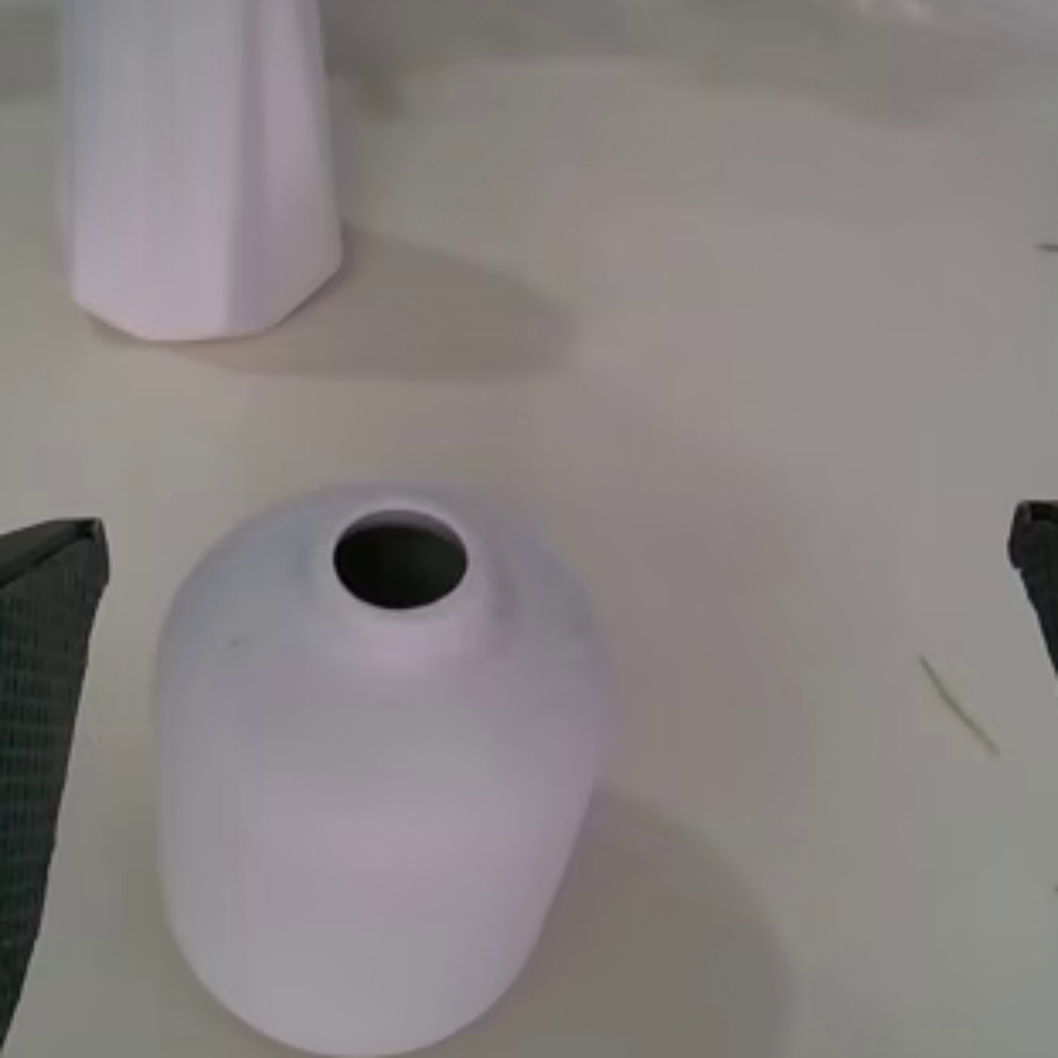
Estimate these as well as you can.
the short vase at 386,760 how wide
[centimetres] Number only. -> 6.3
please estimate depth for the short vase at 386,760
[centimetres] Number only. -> 18.0
